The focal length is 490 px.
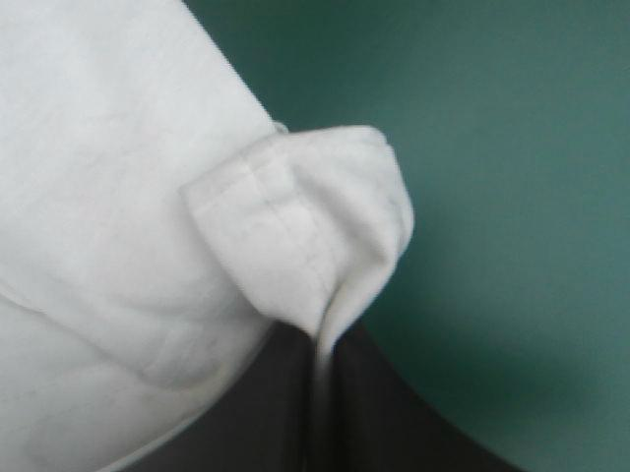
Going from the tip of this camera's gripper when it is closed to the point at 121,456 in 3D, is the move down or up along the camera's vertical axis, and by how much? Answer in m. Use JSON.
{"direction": "down", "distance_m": 0.026}

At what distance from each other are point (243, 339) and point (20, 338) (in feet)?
0.172

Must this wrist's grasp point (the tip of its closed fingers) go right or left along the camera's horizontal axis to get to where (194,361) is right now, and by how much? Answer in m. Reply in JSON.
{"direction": "left", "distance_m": 0.030}

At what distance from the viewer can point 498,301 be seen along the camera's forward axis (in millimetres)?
116

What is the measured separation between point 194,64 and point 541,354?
107 millimetres

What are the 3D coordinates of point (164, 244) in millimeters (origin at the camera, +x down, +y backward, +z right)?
(7, -114, -35)

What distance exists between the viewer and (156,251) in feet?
0.374

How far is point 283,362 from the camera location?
9.0 cm

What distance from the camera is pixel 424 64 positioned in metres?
0.119

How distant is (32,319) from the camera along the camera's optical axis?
11.6 cm

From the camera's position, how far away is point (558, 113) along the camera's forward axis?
11.5cm

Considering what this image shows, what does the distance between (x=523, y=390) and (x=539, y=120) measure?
64 millimetres

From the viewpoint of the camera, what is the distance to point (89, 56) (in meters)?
0.114

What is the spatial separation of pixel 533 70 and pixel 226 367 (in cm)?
10.1

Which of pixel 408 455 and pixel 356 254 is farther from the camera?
pixel 356 254

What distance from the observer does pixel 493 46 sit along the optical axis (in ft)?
0.383

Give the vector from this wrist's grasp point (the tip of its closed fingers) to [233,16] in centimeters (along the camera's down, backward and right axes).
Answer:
(-8.3, -0.3, -2.2)

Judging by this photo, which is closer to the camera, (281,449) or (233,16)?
(281,449)

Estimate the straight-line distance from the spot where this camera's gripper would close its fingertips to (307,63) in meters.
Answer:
0.070

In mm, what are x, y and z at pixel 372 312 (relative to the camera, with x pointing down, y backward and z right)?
(25, -121, 15)

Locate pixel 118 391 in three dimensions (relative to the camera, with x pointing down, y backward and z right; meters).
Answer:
(0.043, -0.117, -0.046)

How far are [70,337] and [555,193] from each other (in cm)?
11.9

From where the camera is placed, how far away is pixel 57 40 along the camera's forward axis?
11.4cm
